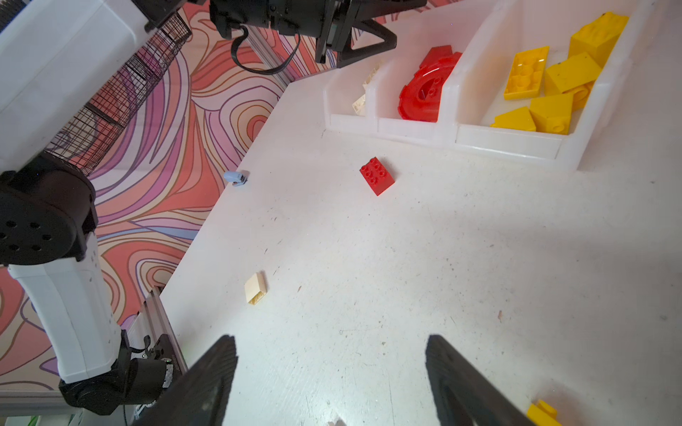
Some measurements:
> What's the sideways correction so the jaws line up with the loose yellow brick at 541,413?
14.0 cm to the right.
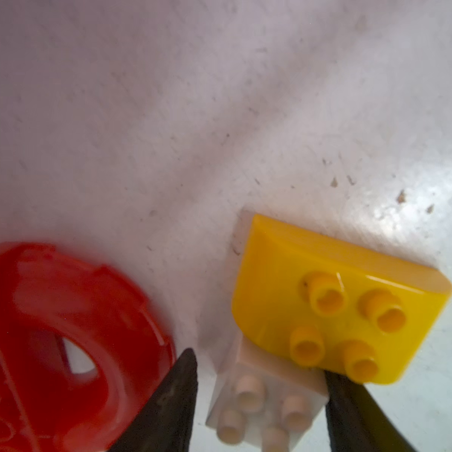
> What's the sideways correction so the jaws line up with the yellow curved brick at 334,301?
2.0 cm to the right.
